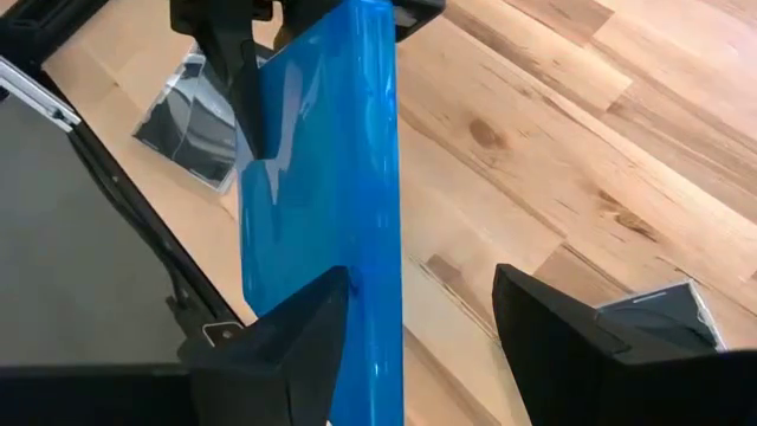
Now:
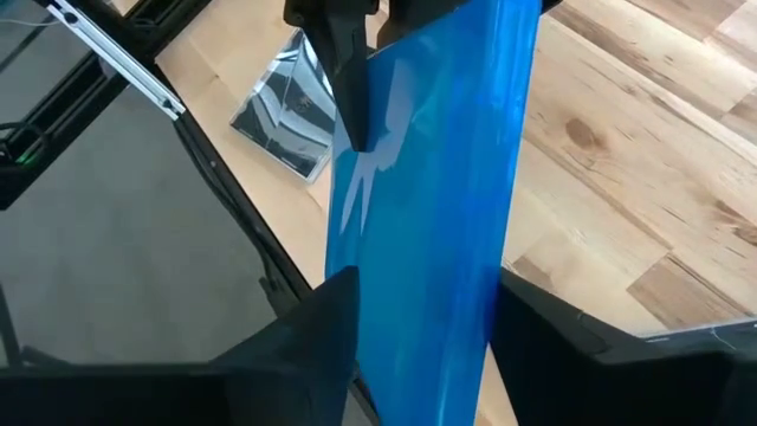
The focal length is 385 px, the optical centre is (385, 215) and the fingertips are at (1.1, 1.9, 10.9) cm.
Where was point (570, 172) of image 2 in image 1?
[475, 170]
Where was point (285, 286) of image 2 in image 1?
[198, 303]
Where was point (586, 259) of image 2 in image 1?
[492, 252]
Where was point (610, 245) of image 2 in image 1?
[513, 237]
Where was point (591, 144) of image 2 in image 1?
[493, 144]
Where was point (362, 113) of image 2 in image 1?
[258, 120]
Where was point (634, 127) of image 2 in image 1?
[529, 126]
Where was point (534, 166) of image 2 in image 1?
[442, 167]
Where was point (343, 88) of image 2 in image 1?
[238, 98]
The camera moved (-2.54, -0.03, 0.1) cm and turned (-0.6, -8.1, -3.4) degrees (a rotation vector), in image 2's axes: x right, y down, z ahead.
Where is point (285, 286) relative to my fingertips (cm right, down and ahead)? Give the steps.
Match in image 1: (198, 303)
Lens distortion: small
Without the rotation = (198, 303) rotated by (0.6, 8.1, 3.4) degrees = (257, 285)
Parallax in x = 257 − 285 = -28 px
Pixels from centre = 257 − 385 = -128 px
Depth = (focal length × move right − pixels from centre × move ahead) ÷ parallax = (385 × (-2.54) − (-128) × 0.1) ÷ (-28) = (-977.9 − (-12.8)) ÷ (-28) = -965.1 ÷ (-28) = 34.5 cm
Right of the camera = (x − centre x) × depth ÷ focal length = (285 − 385) × 34.5 ÷ 385 = -9.0 cm
Down from the camera = (y − centre y) × depth ÷ focal length = (286 − 215) × 34.5 ÷ 385 = 6.4 cm
Offset = (right, down, depth) − fingertips = (-9.0, 6.4, 34.5) − (1.1, 1.9, 10.9) = (-10.1, 4.5, 23.6) cm
Would the fingertips close on that exact spot? no
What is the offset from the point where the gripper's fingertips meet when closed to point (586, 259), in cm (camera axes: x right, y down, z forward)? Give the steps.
Match in image 1: (492, 252)
Lens distortion: small
Without the rotation = (492, 252) rotated by (0.6, 8.1, 3.4) degrees = (551, 258)
Parallax in x = 551 − 586 = -35 px
Pixels from centre = 551 − 385 = 166 px
Depth = (focal length × move right − pixels from centre × move ahead) ÷ parallax = (385 × (-2.54) − 166 × 0.1) ÷ (-35) = (-977.9 − 16.6) ÷ (-35) = -994.5 ÷ (-35) = 28.4 cm
Right of the camera = (x − centre x) × depth ÷ focal length = (586 − 385) × 28.4 ÷ 385 = 14.8 cm
Down from the camera = (y − centre y) × depth ÷ focal length = (259 − 215) × 28.4 ÷ 385 = 3.2 cm
Offset = (right, down, depth) − fingertips = (14.8, 3.2, 28.4) − (1.1, 1.9, 10.9) = (13.7, 1.3, 17.5) cm
Would the fingertips close on that exact spot? no
